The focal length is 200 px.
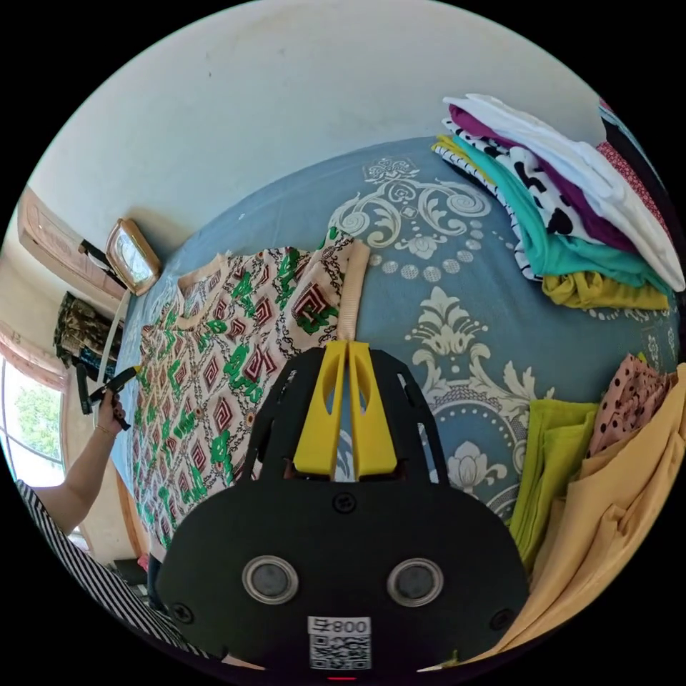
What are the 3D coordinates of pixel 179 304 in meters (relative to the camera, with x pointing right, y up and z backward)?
(-0.380, 0.102, -0.366)

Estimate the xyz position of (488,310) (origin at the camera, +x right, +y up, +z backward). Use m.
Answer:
(0.123, 0.032, -0.142)

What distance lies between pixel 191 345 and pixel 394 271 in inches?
13.37

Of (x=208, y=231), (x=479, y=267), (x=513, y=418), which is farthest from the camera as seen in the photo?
(x=208, y=231)

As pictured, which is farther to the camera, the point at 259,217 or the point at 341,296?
the point at 259,217

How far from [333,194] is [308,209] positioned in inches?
1.97

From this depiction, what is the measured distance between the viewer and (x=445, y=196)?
19.8cm

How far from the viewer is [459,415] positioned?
0.413 feet

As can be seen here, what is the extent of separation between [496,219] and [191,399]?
47.1 cm

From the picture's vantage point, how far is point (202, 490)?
18.6 cm

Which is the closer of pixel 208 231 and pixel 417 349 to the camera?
pixel 417 349

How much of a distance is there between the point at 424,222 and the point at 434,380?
7.12 inches

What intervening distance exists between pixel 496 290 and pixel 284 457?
19.9cm

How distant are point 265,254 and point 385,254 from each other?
0.171 m

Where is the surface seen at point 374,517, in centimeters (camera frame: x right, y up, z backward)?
(0.8, -4.4, -4.1)

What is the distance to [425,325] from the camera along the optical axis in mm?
159

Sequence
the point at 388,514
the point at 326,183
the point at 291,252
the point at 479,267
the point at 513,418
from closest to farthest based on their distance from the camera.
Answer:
the point at 388,514 < the point at 513,418 < the point at 479,267 < the point at 291,252 < the point at 326,183

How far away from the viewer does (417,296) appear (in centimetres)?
17.0

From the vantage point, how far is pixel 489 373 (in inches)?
5.01

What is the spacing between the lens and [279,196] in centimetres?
35.0

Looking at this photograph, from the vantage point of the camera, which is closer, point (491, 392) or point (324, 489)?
point (324, 489)

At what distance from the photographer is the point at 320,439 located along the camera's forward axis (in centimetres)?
6.7

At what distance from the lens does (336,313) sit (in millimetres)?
194
